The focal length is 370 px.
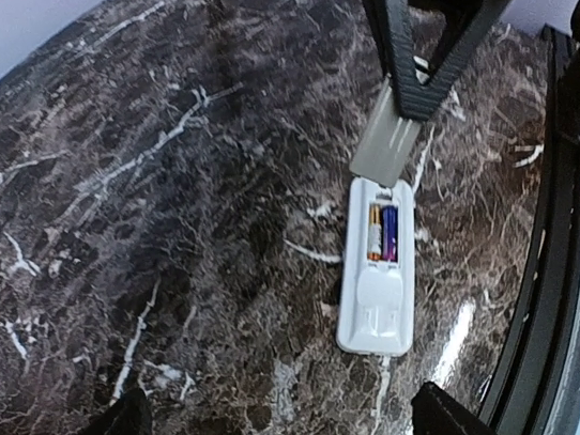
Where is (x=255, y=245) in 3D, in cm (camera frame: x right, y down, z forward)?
(-2.5, 2.0, 26.8)

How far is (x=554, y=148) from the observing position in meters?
0.315

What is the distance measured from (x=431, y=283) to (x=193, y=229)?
0.600ft

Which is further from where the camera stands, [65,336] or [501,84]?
[501,84]

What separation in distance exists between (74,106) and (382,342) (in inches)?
15.65

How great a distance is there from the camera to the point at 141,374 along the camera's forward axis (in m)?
0.219

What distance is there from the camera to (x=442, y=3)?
140 mm

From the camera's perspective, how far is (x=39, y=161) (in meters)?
0.320

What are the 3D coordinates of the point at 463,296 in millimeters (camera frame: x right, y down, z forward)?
(127, 57, 243)

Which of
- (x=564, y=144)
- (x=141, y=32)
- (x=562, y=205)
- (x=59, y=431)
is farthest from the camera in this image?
(x=141, y=32)

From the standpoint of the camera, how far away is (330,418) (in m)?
0.205

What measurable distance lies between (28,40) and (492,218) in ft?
2.268

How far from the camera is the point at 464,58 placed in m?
0.132

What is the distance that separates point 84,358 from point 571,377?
360 mm

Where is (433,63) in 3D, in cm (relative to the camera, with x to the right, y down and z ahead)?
(6.2, -6.5, 14.0)

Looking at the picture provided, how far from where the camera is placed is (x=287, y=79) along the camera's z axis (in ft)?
1.196

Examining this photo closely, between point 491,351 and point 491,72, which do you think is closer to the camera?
point 491,351

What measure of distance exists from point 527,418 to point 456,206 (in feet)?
0.574

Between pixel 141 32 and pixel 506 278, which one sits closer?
pixel 506 278

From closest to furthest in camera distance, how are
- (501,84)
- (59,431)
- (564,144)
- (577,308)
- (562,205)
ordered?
(59,431) → (577,308) → (562,205) → (564,144) → (501,84)

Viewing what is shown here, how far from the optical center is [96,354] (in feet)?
0.737

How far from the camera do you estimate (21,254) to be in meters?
0.264

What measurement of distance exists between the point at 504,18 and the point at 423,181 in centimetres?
46.0
